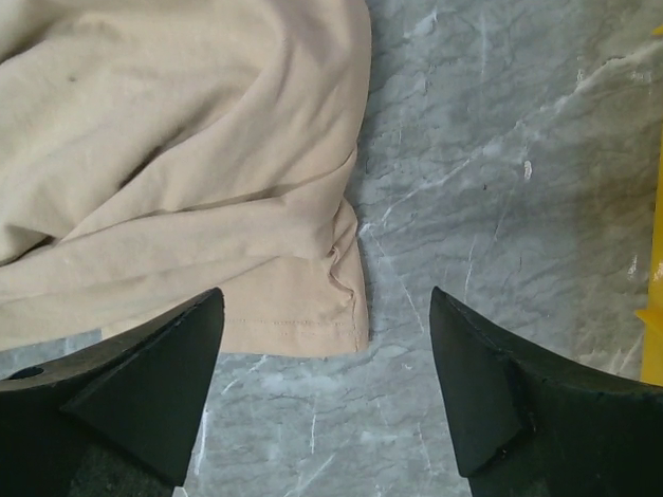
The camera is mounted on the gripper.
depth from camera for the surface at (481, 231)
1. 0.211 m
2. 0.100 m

1. 0.211 m

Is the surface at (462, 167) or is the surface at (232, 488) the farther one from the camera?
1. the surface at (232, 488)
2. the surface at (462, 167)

1. the surface at (232, 488)

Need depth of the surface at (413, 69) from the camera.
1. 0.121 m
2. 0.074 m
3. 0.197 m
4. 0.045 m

3. 0.197 m

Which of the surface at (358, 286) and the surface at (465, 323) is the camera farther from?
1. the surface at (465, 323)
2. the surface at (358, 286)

2. the surface at (358, 286)

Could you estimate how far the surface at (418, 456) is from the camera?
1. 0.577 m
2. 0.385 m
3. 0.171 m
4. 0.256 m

4. 0.256 m

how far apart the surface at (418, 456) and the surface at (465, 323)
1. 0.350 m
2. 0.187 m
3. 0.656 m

2. 0.187 m

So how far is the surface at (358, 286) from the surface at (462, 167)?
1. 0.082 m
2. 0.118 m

1. 0.082 m

